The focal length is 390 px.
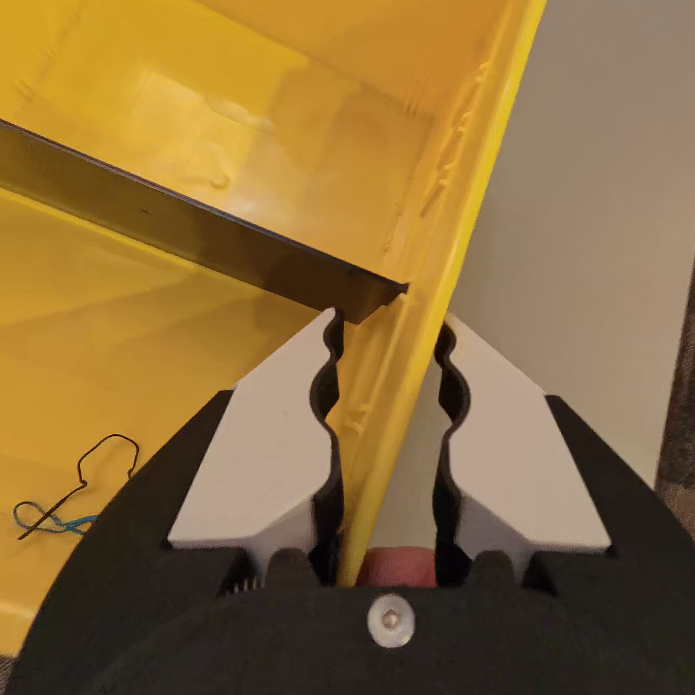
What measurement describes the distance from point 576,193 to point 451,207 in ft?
0.530

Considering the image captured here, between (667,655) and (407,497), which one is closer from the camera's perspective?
(667,655)

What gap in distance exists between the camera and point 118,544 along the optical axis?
2.58 inches

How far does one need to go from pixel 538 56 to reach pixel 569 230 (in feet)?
0.385

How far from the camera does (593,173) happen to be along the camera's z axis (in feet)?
0.771

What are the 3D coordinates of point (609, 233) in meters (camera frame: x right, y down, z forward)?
(0.167, -0.072, 0.230)

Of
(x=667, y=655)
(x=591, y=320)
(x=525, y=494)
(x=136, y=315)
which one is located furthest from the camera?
(x=591, y=320)

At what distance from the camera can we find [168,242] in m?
0.187

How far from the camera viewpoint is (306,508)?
0.226 ft

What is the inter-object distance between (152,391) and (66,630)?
14.7 cm

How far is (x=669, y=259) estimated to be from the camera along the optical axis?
0.761 ft

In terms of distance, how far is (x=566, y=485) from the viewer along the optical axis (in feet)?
0.221

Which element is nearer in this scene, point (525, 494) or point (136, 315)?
point (525, 494)

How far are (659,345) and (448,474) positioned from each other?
23.4cm

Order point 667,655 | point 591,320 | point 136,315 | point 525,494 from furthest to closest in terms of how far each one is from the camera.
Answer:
point 591,320 > point 136,315 > point 525,494 > point 667,655

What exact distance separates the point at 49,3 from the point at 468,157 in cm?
21.0

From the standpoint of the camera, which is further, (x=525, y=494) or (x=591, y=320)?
(x=591, y=320)

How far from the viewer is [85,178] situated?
0.151 metres

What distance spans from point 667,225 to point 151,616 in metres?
0.319

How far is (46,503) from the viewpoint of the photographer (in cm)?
18.2

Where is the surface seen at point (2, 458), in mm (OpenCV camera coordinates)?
(-144, 47, 184)

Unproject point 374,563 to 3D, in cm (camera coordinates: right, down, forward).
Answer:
(1.5, 10.1, 18.2)

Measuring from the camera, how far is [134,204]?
0.511ft
